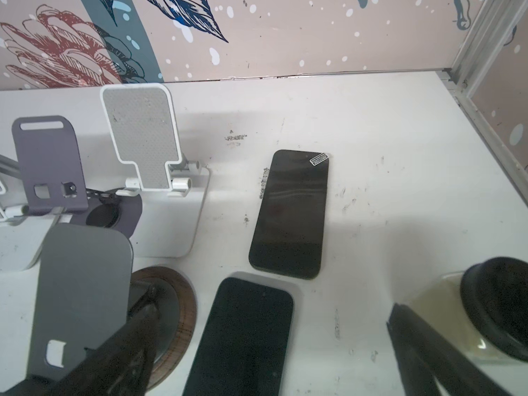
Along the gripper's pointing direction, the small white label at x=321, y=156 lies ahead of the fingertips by 8.7 in.
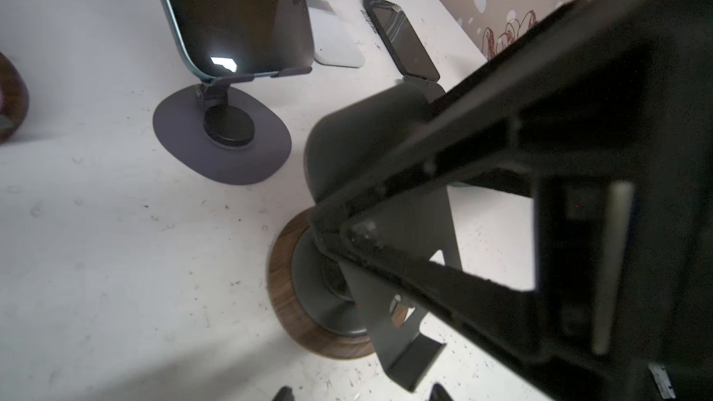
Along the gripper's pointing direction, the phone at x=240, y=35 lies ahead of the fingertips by 3.8 in.
